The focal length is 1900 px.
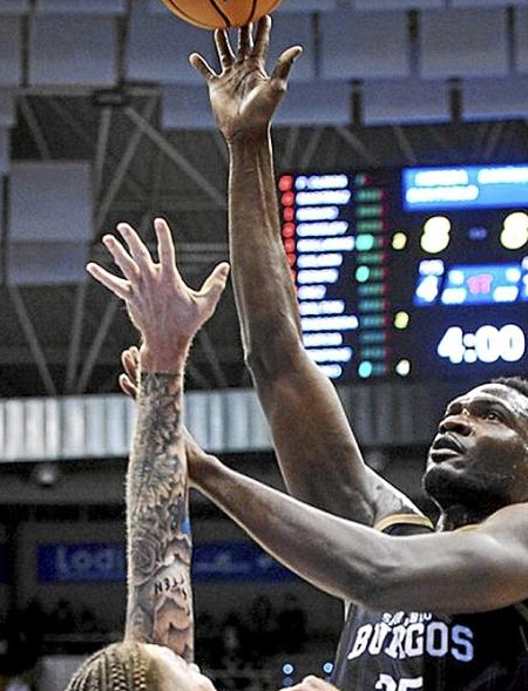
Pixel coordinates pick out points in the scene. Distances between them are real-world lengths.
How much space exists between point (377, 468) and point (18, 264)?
6439 millimetres

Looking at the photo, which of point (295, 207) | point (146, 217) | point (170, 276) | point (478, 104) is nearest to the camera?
point (170, 276)

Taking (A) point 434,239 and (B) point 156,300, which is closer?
(B) point 156,300

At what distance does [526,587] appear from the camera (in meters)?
3.37

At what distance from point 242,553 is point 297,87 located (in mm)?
10201

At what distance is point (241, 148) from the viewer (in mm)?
3976

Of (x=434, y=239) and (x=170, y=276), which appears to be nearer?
(x=170, y=276)

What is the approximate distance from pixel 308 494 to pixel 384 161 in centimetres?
1623

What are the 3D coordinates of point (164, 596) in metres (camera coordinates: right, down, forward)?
(-0.19, 0.48, 3.64)

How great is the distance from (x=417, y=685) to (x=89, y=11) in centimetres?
1154

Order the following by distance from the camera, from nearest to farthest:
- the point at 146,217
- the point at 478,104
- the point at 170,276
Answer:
the point at 170,276 < the point at 478,104 < the point at 146,217

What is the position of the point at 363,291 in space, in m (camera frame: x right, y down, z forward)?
(0.67, -0.36, 12.85)

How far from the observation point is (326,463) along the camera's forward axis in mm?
4070

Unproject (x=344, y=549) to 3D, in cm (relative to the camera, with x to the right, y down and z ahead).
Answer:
(14, 35, 327)

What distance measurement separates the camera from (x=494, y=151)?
19.0m

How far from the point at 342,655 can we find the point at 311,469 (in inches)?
18.0

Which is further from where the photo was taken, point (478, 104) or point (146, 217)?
point (146, 217)

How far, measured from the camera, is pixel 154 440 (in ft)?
11.9

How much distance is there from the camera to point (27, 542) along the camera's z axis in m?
24.8

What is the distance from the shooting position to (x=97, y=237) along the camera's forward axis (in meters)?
18.7

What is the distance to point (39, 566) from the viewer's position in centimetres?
2468

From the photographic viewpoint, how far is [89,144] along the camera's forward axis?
65.5 feet

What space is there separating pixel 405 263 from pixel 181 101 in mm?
3341
